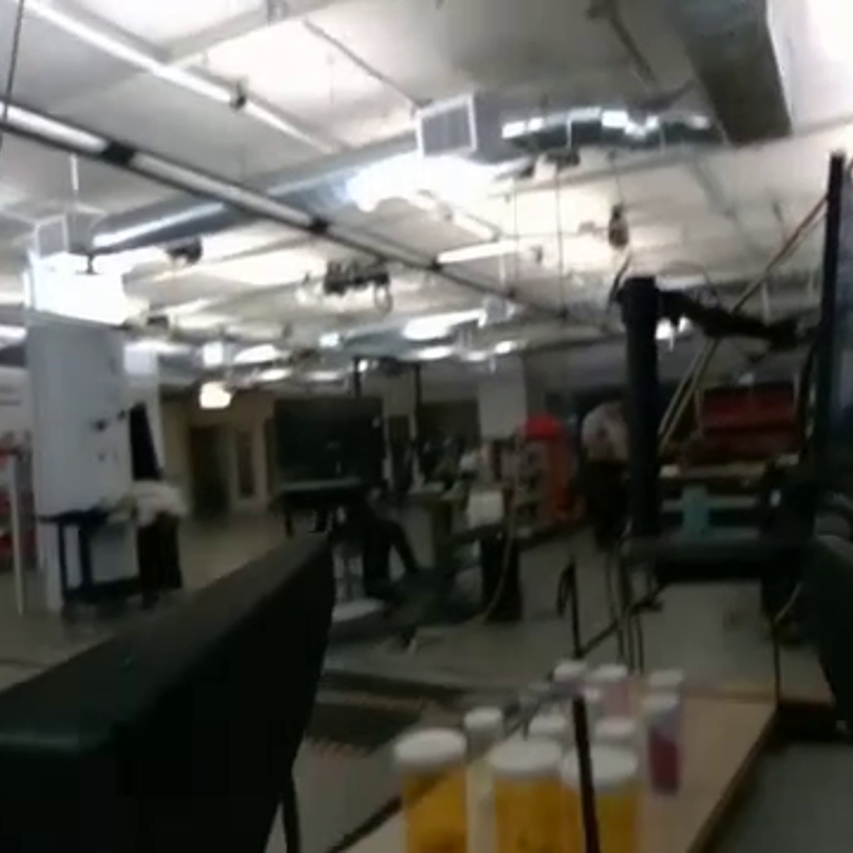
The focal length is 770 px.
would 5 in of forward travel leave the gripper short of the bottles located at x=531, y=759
Yes.
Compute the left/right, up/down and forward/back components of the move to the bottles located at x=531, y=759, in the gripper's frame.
Right by 0.2 in, down by 10.9 in, forward by 10.3 in.
